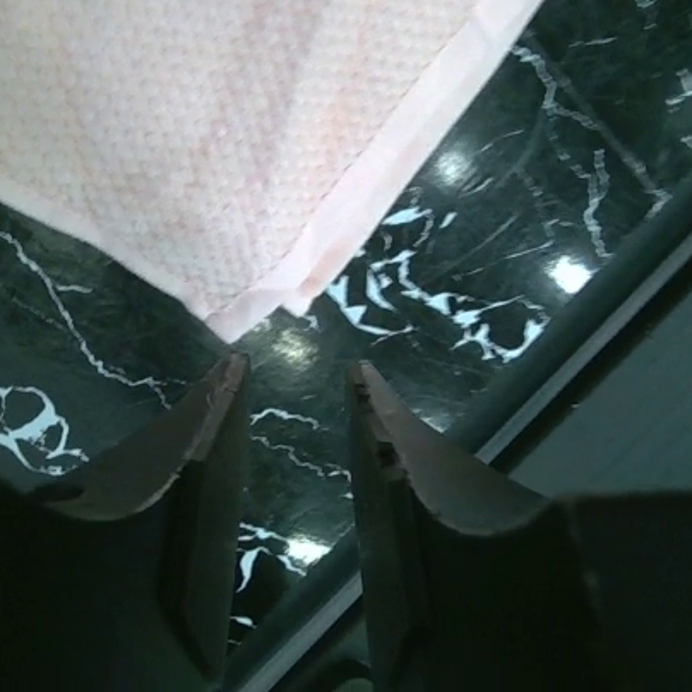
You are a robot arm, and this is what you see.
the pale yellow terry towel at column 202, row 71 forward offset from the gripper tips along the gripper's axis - 9.2 centimeters.
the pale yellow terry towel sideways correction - 2.9 centimeters to the left.
